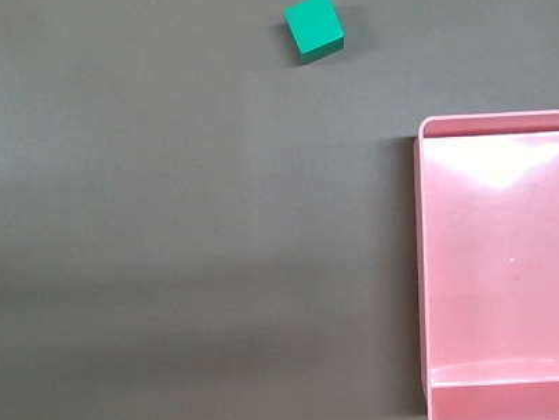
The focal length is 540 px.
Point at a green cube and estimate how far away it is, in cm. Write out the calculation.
Position in the image: (314, 22)
Endpoints: (293, 36), (337, 19)
Apparent size = √((337 - 293)² + (36 - 19)²) = 47 px
Actual size ≈ 4.9 cm
Depth = focal length × actual size / apparent size = 540 × 4.9 / 47 = 56.3 cm
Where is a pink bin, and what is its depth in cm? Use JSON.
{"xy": [543, 203], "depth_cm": 61.9}
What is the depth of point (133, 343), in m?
0.651
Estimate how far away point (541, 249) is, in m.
0.627
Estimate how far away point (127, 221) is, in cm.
63.1
